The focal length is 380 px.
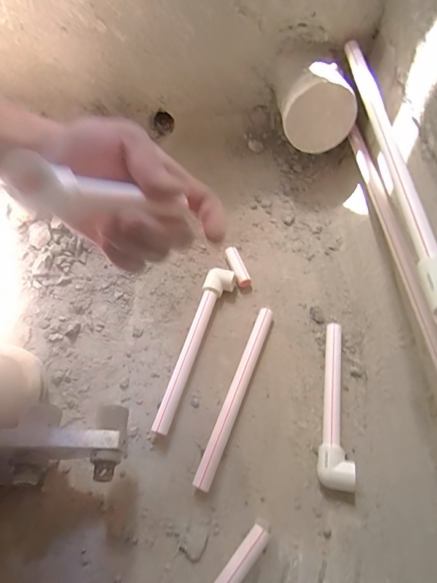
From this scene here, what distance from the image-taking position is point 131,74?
66.3 cm

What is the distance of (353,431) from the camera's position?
1.570 feet

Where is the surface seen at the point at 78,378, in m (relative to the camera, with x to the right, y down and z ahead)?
(-0.186, 0.116, 0.508)

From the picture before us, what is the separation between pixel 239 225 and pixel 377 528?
1.494 ft

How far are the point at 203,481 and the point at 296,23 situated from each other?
66.4 cm

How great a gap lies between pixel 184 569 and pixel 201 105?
2.302ft

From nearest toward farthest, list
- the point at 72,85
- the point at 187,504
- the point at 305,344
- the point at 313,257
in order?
the point at 187,504
the point at 305,344
the point at 313,257
the point at 72,85

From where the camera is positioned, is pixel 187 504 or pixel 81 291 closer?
pixel 187 504

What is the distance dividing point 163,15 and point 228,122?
0.201 m

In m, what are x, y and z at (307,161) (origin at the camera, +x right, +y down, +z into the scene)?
(0.164, -0.240, 0.706)

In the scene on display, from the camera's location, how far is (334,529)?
0.424 metres

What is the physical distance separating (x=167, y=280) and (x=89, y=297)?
0.389 feet

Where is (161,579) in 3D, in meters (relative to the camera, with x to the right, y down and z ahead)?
(-0.059, 0.297, 0.396)

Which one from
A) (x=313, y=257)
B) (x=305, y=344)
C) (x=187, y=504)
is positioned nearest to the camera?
(x=187, y=504)

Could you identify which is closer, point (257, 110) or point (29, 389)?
point (29, 389)

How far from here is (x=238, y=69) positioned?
656 millimetres

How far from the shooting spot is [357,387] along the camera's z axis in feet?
1.640

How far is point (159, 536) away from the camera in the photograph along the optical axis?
41.7cm

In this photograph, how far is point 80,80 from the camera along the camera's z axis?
0.665 metres

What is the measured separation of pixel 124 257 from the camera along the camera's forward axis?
0.290 m

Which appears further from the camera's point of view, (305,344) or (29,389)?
(305,344)

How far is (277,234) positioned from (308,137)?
16.1 cm

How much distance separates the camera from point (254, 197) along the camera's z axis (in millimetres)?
675
